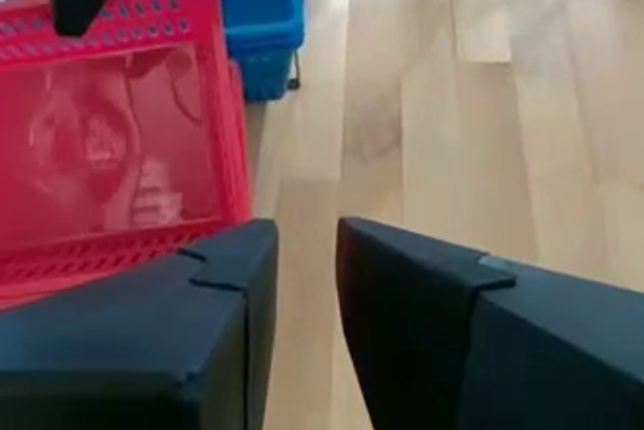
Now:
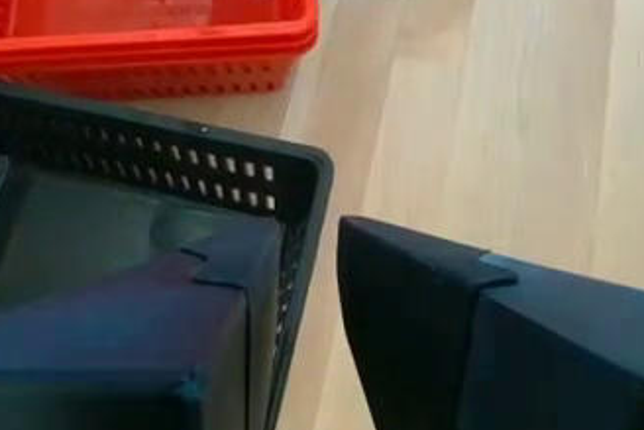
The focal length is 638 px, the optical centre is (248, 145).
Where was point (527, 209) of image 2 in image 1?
hidden
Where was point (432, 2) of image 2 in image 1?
[364, 181]
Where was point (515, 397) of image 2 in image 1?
on the gripper
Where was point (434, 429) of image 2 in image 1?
on the gripper
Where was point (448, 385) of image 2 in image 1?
on the gripper
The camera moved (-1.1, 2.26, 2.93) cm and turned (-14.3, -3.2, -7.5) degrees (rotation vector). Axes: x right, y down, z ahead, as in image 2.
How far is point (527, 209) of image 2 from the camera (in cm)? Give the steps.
Same point in image 1: hidden, so can't triangulate
Depth ≈ 41.3 cm
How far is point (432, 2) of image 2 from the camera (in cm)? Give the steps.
Same point in image 1: (364, 181)
Lens distortion: small
Corrected for the turn = (364, 181) rotated by (14.3, 3.2, 7.5) degrees = (408, 38)
Disparity in y = 38 - 2 = 36 px
Pixels from centre = 38 - 145 = -107 px
Depth = (focal length · move down - pixels from centre · move ahead) / disparity = (638 · 2.26 - (-107) · 2.93) / 36 = (1441.88 - (-313.51)) / 36 = 1755.39 / 36 = 48.8 cm
